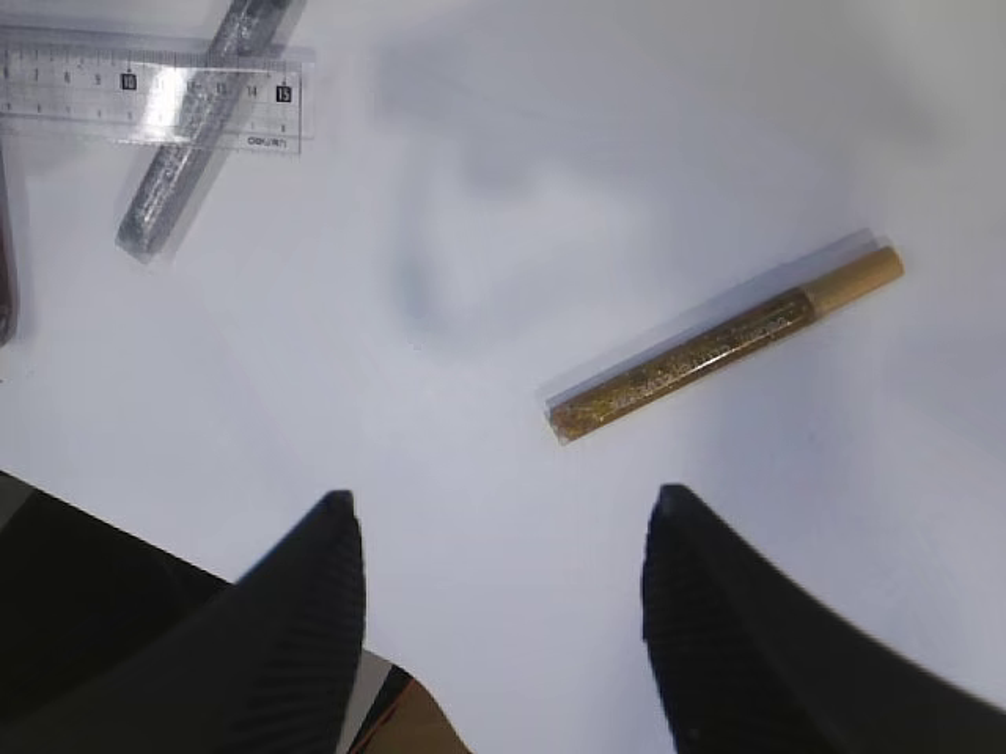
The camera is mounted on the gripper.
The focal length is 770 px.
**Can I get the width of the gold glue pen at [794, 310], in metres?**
0.014

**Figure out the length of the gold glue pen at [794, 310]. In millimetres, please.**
129

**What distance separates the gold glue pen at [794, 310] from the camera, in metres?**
0.263

